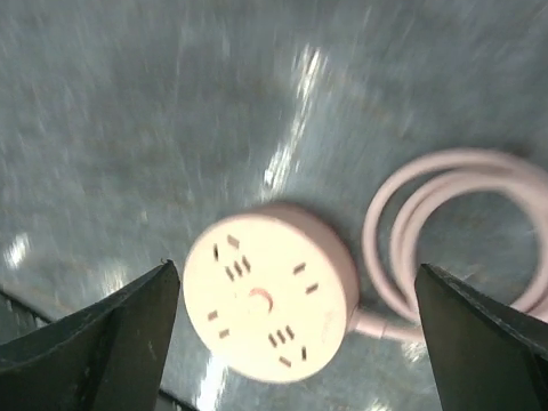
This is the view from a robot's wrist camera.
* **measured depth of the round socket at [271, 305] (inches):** 9.8
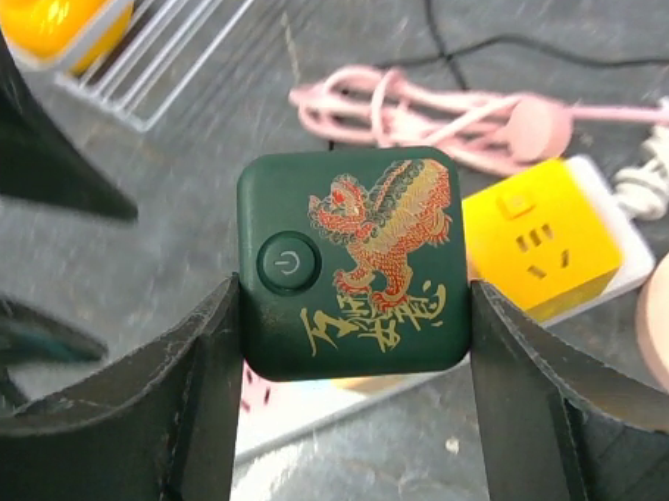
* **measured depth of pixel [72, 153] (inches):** 11.0
